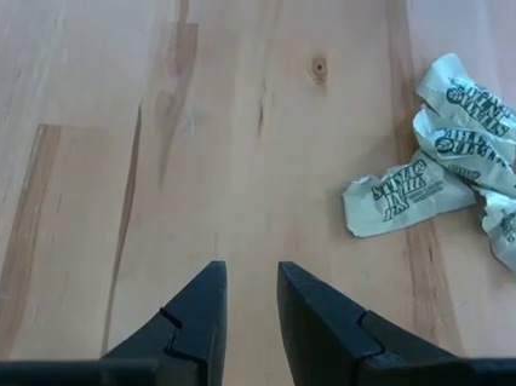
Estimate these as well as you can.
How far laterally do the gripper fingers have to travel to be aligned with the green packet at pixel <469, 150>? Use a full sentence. Seen from the wrist camera, the green packet at pixel <469, 150> is offset from the fingertips by 3.8 inches to the right.
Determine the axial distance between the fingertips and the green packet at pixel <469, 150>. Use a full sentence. Depth-wise, along the approach, the green packet at pixel <469, 150> lies in front of the fingers by 2.9 inches.
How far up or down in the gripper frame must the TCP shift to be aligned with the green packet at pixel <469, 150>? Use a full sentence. Seen from the wrist camera, the green packet at pixel <469, 150> sits off the gripper axis vertically, at 0.9 inches up.
